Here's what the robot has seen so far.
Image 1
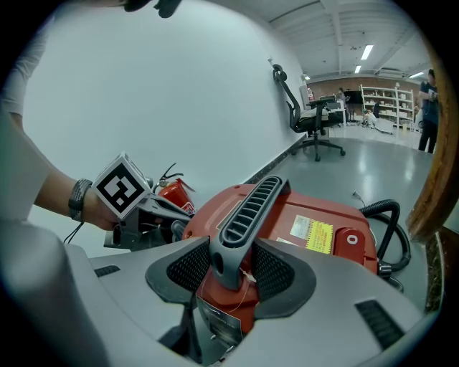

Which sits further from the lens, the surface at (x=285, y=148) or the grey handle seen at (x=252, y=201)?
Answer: The surface at (x=285, y=148).
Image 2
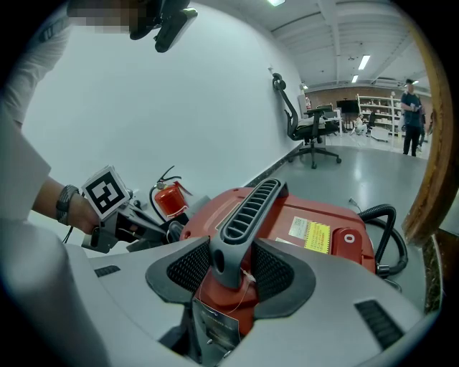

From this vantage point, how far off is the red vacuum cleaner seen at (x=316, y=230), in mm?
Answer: 99mm.
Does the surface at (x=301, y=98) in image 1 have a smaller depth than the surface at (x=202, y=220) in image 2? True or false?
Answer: False.
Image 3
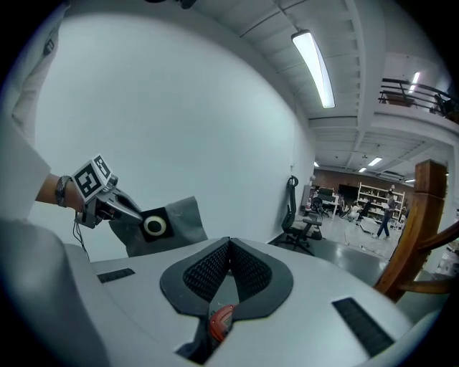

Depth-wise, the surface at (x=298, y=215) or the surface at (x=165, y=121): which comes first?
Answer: The surface at (x=165, y=121).
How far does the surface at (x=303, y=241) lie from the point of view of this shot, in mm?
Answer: 1459mm.
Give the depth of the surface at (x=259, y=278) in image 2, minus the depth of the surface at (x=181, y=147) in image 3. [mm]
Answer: -494mm.
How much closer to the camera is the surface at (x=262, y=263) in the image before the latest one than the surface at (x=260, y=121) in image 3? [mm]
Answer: 860mm.
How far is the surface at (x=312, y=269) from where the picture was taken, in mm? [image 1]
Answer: 45mm.
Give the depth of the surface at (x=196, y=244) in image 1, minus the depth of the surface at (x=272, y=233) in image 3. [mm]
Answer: -1471mm.
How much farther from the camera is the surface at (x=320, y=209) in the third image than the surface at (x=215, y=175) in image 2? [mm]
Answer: 1310mm.
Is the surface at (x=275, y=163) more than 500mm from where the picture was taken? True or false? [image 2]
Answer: True.
